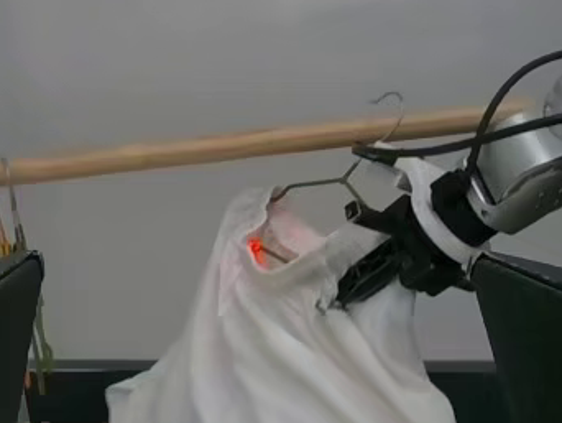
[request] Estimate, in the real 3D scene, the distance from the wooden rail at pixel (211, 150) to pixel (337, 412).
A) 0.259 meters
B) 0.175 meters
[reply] A)
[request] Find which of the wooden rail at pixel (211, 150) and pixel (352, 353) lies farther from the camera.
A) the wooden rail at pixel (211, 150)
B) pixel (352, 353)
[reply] A)
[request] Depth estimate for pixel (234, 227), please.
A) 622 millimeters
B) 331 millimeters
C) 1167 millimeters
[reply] A)
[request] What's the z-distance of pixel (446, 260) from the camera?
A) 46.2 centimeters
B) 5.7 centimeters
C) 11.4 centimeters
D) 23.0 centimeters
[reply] A)
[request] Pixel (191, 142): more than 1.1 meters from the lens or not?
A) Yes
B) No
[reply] B)
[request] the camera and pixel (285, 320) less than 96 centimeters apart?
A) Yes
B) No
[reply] A)
